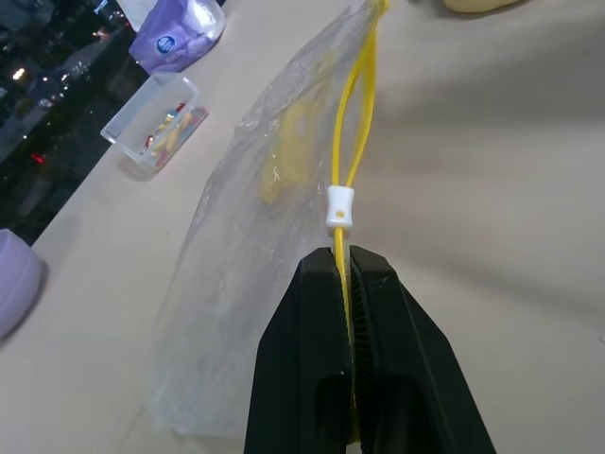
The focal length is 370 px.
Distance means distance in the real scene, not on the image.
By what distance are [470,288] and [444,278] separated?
0.011m

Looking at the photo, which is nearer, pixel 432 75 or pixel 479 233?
pixel 479 233

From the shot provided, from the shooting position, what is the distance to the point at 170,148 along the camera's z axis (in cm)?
39.9

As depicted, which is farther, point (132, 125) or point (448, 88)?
point (132, 125)

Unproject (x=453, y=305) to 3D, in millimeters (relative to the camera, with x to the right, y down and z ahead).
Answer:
(59, 30, 143)

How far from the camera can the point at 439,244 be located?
0.161m

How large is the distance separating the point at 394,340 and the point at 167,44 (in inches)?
22.70

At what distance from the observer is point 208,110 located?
1.336ft

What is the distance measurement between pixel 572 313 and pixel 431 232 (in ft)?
0.202

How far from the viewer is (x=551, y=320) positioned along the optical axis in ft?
0.401

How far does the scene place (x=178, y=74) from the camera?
1.316ft

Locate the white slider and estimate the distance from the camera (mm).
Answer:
[339,209], 97 mm

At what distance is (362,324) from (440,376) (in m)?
0.016

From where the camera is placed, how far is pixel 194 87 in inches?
15.76

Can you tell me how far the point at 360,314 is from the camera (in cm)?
7.3

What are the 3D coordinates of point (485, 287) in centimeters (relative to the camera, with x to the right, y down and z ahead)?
(7.0, 2.3, 14.0)

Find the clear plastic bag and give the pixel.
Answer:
(256, 246)

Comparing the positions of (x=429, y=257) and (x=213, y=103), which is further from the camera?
(x=213, y=103)

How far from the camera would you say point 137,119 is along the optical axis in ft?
1.485
